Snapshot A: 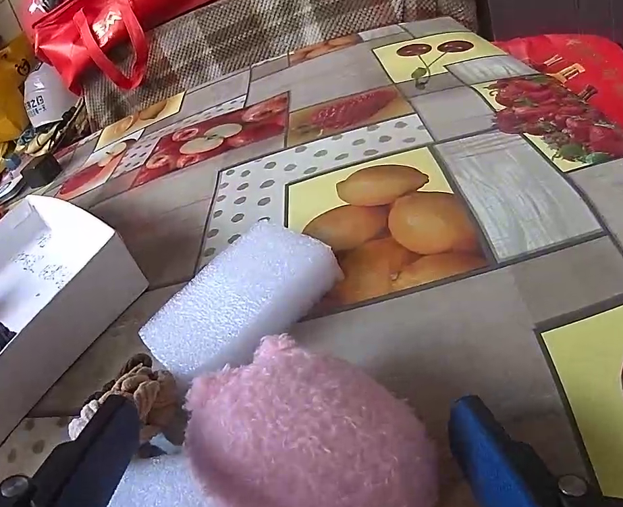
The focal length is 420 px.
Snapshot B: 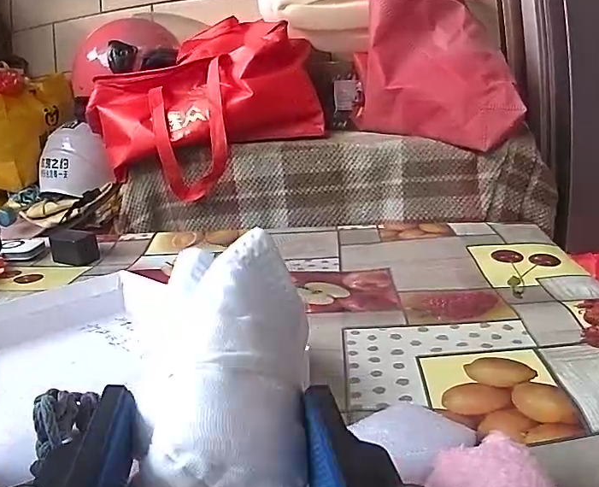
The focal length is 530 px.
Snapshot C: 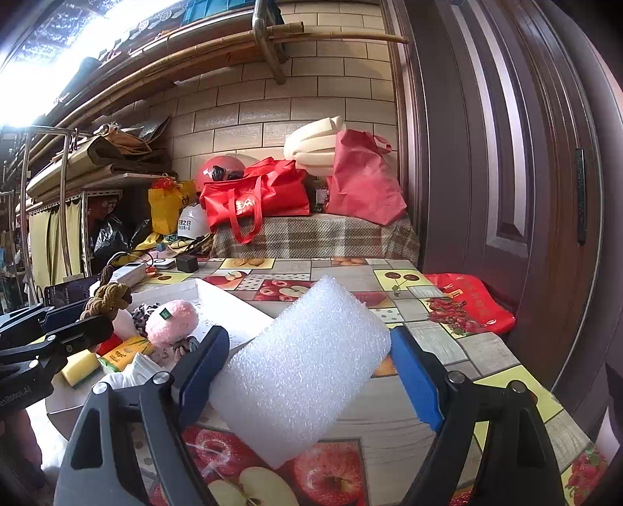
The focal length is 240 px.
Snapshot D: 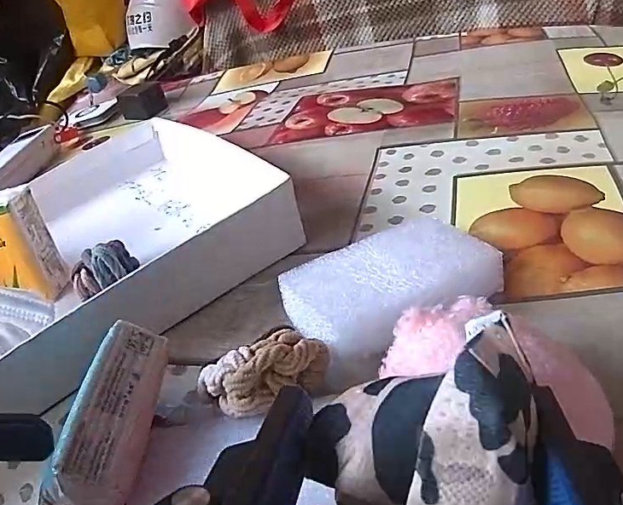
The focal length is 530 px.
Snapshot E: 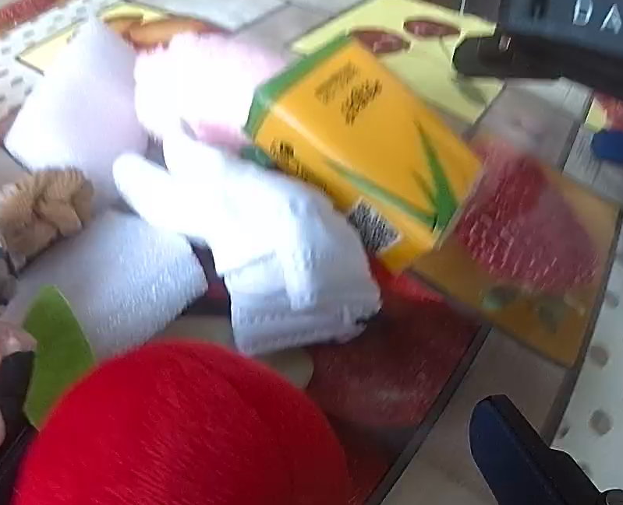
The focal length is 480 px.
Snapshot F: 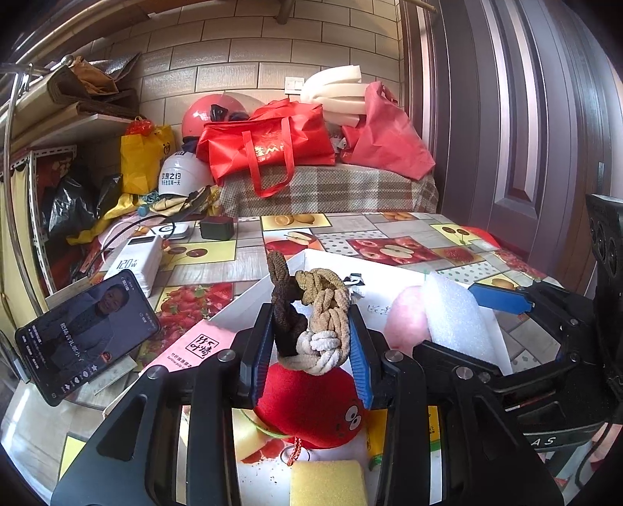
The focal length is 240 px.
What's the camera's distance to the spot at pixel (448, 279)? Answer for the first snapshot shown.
Seen from the camera, the spot at pixel (448, 279) lies at a depth of 0.173 m.

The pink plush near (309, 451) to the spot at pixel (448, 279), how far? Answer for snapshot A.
Going straight from the pink plush near (309, 451) to the spot at pixel (448, 279) covers 0.107 m.

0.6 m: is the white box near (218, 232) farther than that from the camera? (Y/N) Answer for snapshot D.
N

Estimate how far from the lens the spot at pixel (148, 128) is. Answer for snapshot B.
Measured from the camera, the spot at pixel (148, 128) is 0.851 m away.

